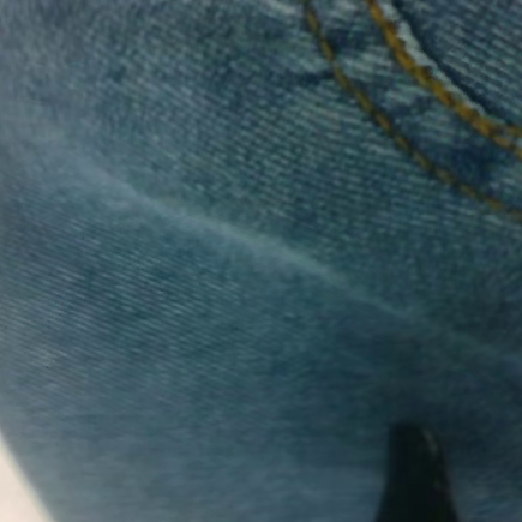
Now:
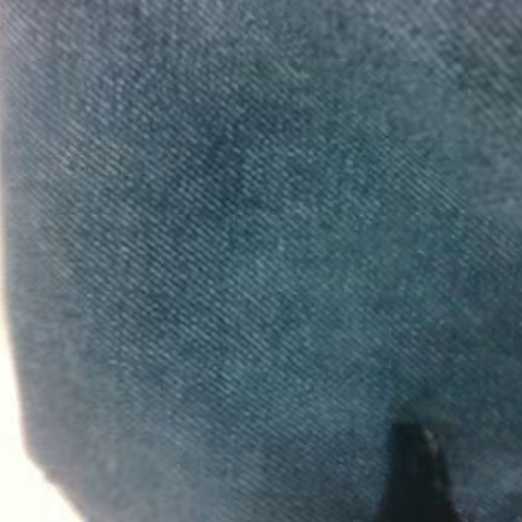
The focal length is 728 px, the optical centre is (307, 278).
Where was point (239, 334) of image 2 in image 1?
[140, 385]
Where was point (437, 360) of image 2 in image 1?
[304, 373]
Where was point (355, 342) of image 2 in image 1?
[234, 372]
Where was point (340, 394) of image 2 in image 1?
[236, 417]
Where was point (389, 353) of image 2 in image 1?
[263, 375]
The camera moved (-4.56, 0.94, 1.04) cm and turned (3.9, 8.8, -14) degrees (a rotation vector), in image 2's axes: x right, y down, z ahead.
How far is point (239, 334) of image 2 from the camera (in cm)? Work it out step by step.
Same point in image 1: (140, 385)
Lens distortion: small
Without the rotation = (140, 385) rotated by (-3.9, -8.8, 14) degrees = (-14, 382)
Parallax in x = -14 − 239 = -253 px
Pixels from centre = -14 − 307 = -321 px
Depth = (focal length × move right − pixels from centre × move ahead) / parallax = (728 × (-4.56) − (-321) × 1.04) / (-253) = (-3319.68 − (-333.84)) / (-253) = -2985.84 / (-253) = 11.8 cm
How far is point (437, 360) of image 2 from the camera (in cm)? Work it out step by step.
Same point in image 1: (304, 373)
Lens distortion: small
Without the rotation = (304, 373) rotated by (-3.9, -8.8, 14) degrees = (162, 408)
Parallax in x = 162 − 437 = -275 px
Pixels from centre = 162 − 307 = -145 px
Depth = (focal length × move right − pixels from centre × move ahead) / parallax = (728 × (-4.56) − (-145) × 1.04) / (-275) = (-3319.68 − (-150.8)) / (-275) = -3168.88 / (-275) = 11.5 cm
